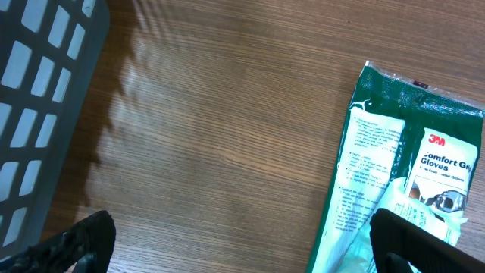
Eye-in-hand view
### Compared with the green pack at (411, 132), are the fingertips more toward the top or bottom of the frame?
bottom

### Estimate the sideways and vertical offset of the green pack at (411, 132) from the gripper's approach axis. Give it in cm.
16.2 right and 2.5 down

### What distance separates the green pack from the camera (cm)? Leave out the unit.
23.0

